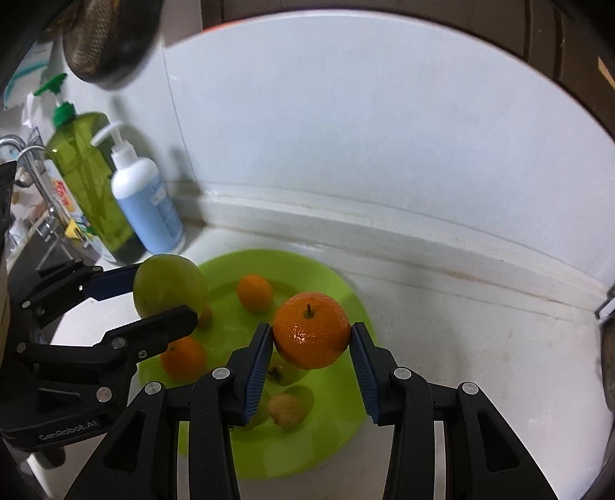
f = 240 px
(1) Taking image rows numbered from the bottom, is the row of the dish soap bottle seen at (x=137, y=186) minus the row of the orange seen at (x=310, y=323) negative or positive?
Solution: Positive
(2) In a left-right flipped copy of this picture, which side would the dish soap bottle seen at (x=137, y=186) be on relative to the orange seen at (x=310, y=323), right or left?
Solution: Right
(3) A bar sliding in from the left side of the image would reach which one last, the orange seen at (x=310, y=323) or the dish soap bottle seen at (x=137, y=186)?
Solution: The orange
